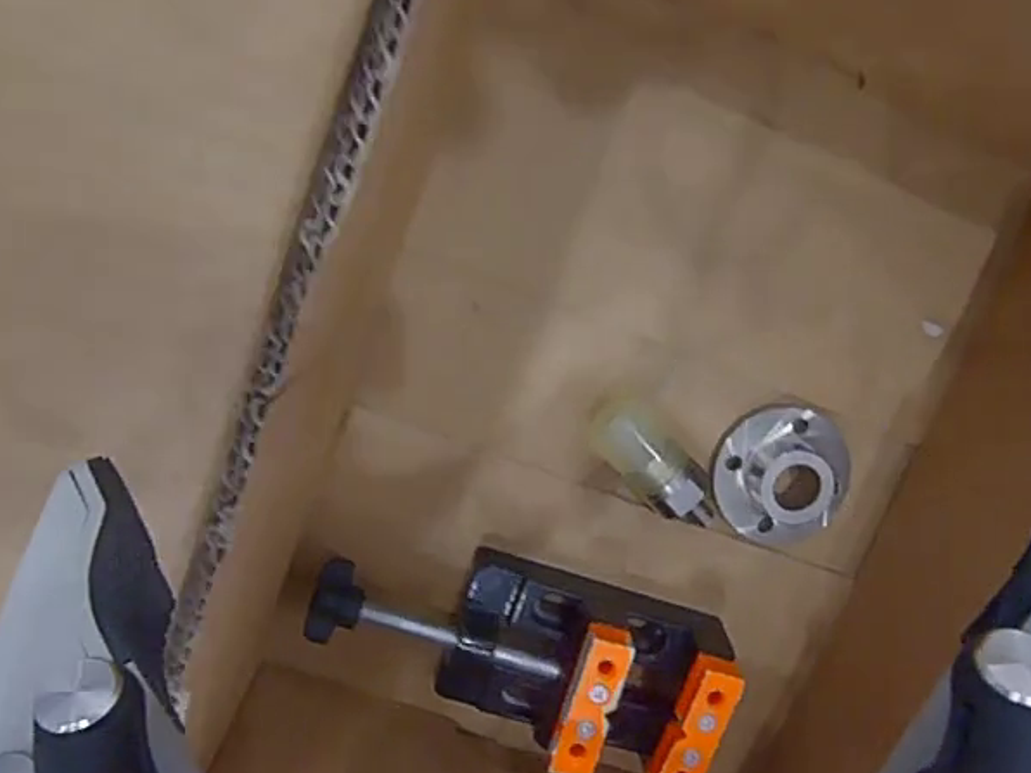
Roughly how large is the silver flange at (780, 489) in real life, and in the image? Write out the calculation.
Real size ~ 5.8 cm
Edges: (780, 405), (780, 543)
Apparent size = 543 - 405 = 138 px
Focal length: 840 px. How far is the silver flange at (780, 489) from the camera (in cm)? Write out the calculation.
Depth = focal length * real size / apparent size = 840 * 5.8 / 138 = 35.3 cm
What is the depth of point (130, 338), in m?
0.141
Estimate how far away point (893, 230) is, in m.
0.316
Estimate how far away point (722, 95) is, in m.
0.301
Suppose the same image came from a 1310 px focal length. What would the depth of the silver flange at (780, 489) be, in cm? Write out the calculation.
Depth = focal length * real size / apparent size = 1310 * 5.8 / 138 = 55.1 cm
